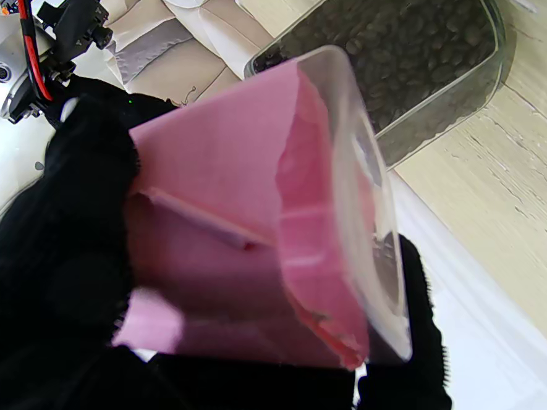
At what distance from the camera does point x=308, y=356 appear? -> Estimated at 7.9 cm.
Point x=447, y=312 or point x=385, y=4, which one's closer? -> Point x=385, y=4 is in front.
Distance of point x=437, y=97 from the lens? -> Approximately 19.8 cm.
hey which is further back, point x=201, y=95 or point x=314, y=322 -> I think point x=201, y=95.
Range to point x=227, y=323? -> Looks like 7.7 cm.
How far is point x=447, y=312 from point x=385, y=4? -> ~42.6 cm
